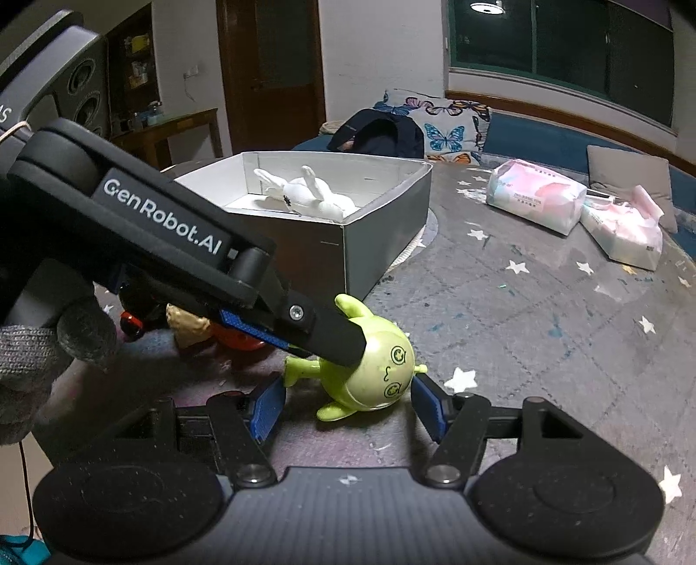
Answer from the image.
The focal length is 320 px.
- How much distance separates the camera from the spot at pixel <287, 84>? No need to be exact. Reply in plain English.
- Close to 1.98 m.
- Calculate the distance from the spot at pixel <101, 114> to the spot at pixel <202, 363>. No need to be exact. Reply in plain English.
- Just about 4.48 m.
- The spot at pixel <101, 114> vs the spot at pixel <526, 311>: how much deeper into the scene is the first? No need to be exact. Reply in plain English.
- Around 2.38 m deeper.
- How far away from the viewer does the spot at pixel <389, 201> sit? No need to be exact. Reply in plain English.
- Somewhere near 0.21 m.
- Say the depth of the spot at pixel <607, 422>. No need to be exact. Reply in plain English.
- It's about 0.14 m away.
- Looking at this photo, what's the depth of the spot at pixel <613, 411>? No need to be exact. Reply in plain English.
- I'd say 0.14 m.
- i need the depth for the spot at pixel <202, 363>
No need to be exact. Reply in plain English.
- Approximately 0.20 m.
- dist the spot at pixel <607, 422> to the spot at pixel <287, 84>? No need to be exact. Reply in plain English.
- ~2.57 m
